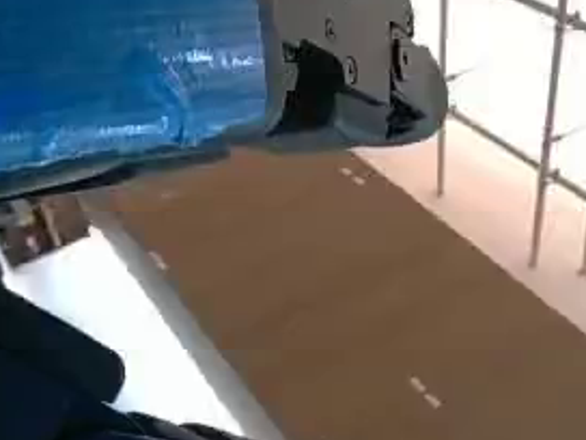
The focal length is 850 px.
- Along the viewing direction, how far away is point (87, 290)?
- 333 cm
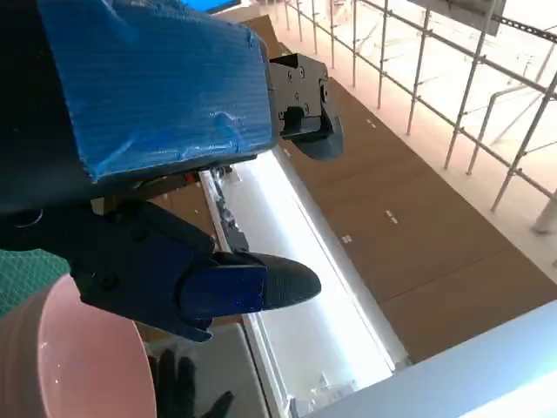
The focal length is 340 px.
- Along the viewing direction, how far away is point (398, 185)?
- 231 cm
